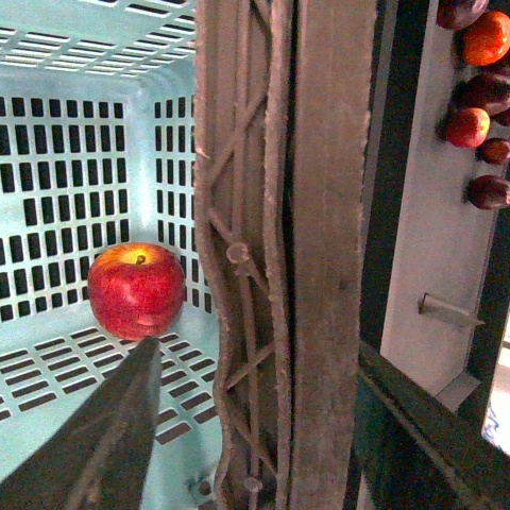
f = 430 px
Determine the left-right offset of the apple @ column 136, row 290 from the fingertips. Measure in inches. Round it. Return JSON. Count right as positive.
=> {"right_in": -3}
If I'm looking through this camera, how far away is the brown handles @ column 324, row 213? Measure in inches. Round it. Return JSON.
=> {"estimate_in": 3}
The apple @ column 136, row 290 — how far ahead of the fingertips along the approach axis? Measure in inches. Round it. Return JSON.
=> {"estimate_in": 8}
